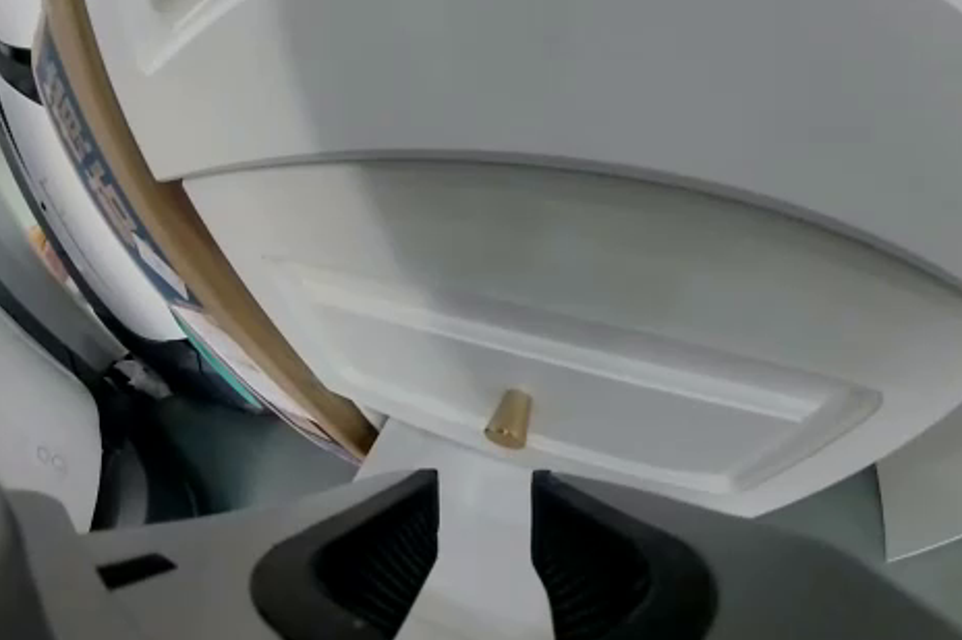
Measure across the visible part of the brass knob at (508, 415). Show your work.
Real size ≈ 2.7 cm
Edge pixels: (504, 448), (513, 389)
Size in the image = sqrt((513 - 504)^2 + (448 - 389)^2) = 60 px
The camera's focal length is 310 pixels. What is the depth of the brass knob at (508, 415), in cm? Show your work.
Distance from the camera = focal length * real size / size in the image = 310 * 2.7 / 60 = 13.9 cm
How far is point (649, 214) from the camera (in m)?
0.065
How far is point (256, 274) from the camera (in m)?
0.164
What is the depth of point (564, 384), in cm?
13.0
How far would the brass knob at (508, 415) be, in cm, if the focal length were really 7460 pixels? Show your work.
Distance from the camera = focal length * real size / size in the image = 7460 * 2.7 / 60 = 335.7 cm
